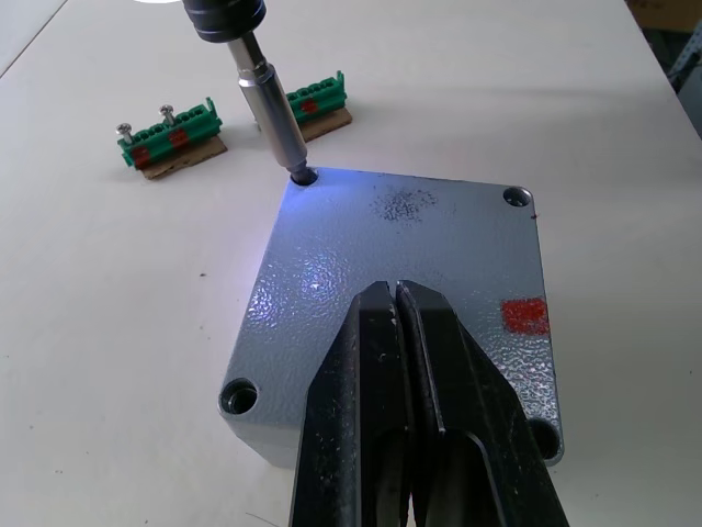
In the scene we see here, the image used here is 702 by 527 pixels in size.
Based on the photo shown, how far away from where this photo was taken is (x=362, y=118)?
0.23m

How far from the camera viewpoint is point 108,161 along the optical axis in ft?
0.70

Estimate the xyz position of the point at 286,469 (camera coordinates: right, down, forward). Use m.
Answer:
(-0.021, 0.066, 0.136)

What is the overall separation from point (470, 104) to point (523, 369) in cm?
17.8

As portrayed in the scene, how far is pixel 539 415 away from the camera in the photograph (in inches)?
3.57

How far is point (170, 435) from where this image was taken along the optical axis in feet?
0.47

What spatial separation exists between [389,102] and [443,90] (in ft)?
0.11

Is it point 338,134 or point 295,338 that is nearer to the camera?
point 295,338

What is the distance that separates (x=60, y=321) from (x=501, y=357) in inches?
6.40

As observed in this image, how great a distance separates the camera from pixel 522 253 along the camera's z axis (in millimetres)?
115

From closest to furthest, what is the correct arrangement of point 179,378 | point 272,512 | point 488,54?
point 272,512 → point 179,378 → point 488,54

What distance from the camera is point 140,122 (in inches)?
9.08

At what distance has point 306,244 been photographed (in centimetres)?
11.8

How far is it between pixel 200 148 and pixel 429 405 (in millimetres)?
194

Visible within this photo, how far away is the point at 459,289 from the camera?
0.11 metres

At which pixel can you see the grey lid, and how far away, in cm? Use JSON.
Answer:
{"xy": [407, 248], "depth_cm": 11.7}

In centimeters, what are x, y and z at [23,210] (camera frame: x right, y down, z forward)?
(-15.3, -2.4, 19.8)

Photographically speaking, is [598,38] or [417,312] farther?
[598,38]
